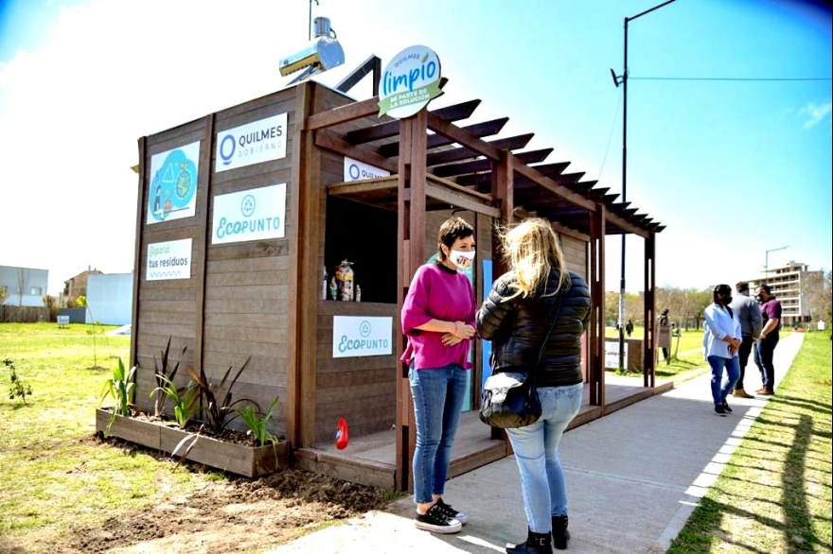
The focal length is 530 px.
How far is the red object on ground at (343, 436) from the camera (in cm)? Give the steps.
Opposite edges: (344, 418), (340, 450)
Real size ≈ 27.0 cm
Apparent size = √((344 − 340)² + (450 − 418)²) = 32 px
Depth = focal length × real size / apparent size = 530 × 27.0 / 32 = 447.2 cm
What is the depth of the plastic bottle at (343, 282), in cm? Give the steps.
Opposite edges: (344, 259), (344, 301)
Real size ≈ 39.3 cm
Apparent size = 301 − 259 = 42 px
Depth = focal length × real size / apparent size = 530 × 39.3 / 42 = 495.9 cm
